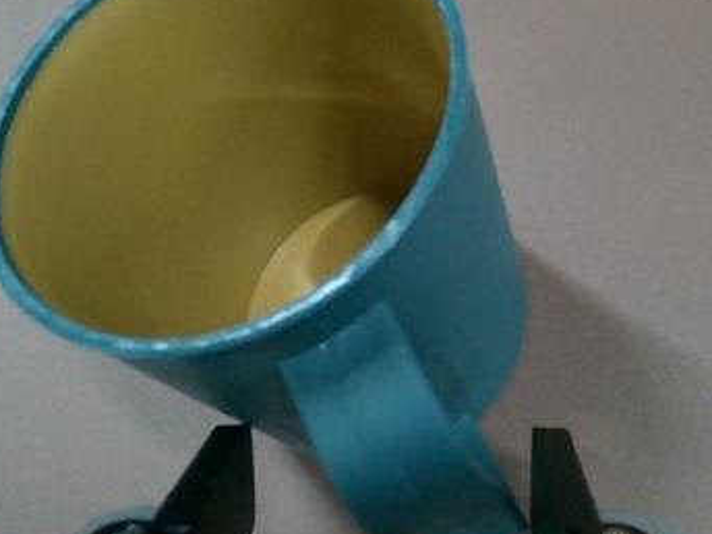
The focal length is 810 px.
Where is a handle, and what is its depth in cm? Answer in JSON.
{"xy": [412, 464], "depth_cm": 10.7}
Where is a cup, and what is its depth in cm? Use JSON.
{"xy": [241, 195], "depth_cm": 19.3}
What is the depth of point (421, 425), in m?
0.107
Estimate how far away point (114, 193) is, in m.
0.160
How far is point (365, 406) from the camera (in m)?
0.108
